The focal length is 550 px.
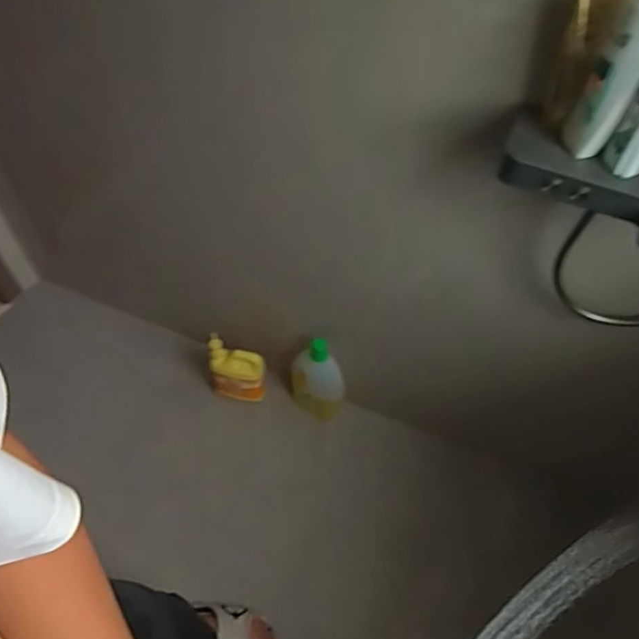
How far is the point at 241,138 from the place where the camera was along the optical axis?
122.8 cm

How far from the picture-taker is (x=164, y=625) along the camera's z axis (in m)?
0.790

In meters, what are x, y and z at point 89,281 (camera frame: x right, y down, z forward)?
(-0.696, -0.114, 1.718)

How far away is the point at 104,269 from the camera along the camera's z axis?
5.378ft

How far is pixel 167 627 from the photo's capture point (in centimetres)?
79.0

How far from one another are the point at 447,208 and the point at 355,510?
0.862 metres

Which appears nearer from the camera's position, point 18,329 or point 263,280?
point 263,280

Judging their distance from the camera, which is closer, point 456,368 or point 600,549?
point 600,549

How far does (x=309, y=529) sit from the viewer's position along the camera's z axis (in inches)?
59.08

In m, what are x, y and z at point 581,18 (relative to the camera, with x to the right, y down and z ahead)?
(0.319, -0.366, 0.646)

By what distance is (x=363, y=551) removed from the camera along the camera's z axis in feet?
4.834

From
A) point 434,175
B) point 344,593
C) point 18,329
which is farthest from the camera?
point 18,329

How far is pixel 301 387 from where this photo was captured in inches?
64.71

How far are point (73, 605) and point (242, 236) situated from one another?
46.43 inches

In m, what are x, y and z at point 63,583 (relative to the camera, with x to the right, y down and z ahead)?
(-0.160, 0.165, 0.353)

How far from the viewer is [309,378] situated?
5.340 ft

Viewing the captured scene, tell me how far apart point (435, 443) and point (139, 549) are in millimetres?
846

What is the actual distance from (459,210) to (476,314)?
316mm

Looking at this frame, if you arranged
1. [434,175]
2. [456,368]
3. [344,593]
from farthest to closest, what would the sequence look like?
1. [456,368]
2. [344,593]
3. [434,175]

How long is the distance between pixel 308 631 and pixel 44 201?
1.357 m

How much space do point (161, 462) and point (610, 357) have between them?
1.261m

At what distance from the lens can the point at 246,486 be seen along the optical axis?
1554 mm

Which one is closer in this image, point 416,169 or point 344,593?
point 416,169
